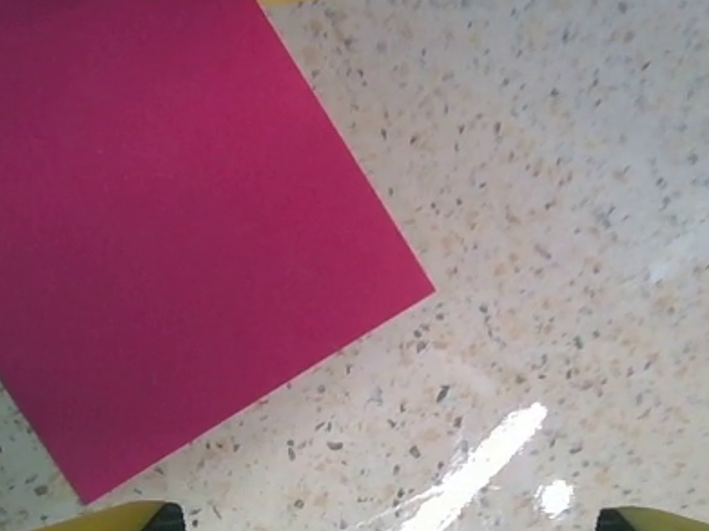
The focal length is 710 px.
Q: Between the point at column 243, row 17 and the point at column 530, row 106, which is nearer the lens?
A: The point at column 243, row 17, I think.
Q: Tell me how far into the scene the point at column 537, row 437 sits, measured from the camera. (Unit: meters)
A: Maybe 0.204 meters.
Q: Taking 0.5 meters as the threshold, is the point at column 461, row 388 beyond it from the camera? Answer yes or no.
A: No.
